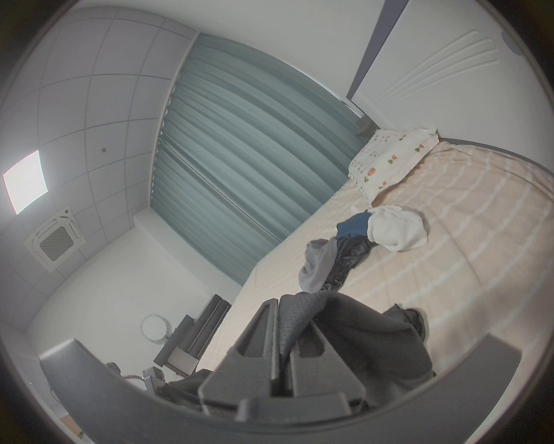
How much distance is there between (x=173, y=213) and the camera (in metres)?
2.56

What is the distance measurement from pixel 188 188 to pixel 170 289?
1.99m

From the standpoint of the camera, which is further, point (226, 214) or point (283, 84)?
point (226, 214)

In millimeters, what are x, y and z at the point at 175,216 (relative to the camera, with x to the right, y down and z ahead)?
(-1948, -122, 2574)

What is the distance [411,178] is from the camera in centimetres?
45.6

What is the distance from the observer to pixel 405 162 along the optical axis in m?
0.47

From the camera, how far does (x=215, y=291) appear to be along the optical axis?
264.6 centimetres

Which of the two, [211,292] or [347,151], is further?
[211,292]

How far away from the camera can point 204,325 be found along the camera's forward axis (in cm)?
215.3

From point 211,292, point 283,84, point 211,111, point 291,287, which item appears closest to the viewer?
point 291,287

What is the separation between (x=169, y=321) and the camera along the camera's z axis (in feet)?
6.79

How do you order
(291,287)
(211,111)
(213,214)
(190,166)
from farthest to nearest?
(213,214) > (190,166) > (211,111) > (291,287)

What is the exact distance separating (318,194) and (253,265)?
1.65 m

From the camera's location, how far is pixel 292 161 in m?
1.51

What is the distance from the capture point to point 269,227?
2025mm

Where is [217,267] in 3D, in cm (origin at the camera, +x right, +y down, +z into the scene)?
(-121.7, 94.1, 294.1)

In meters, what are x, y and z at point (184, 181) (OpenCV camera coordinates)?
(-1.453, -0.637, 2.096)

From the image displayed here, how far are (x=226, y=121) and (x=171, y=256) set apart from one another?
2563 millimetres

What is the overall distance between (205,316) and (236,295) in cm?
74.3

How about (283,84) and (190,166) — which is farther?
(190,166)

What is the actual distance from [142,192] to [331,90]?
11.308ft

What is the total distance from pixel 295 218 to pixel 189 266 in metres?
2.28

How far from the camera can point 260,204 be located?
1.90m
